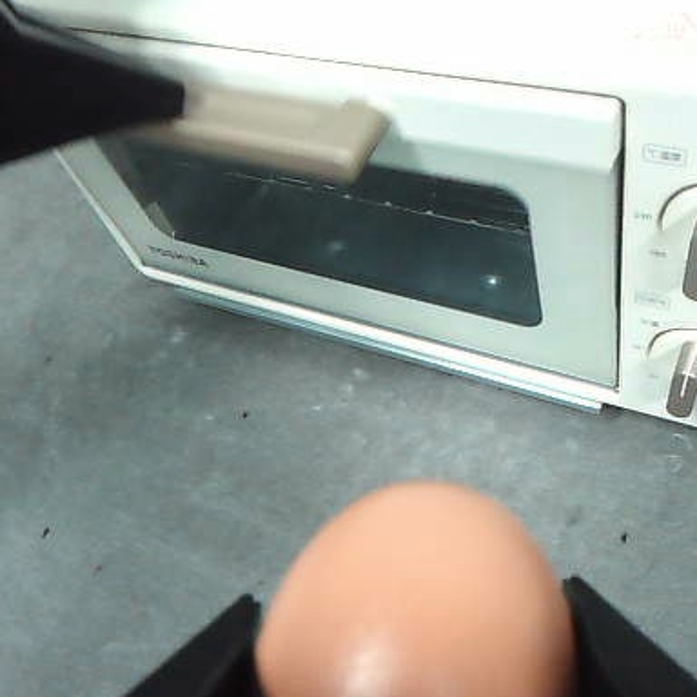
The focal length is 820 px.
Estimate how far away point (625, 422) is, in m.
0.412
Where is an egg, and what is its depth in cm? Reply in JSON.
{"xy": [414, 647], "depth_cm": 9.1}
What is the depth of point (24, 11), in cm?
33.2
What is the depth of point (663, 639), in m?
0.353
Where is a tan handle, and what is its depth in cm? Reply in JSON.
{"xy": [302, 137], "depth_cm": 27.9}
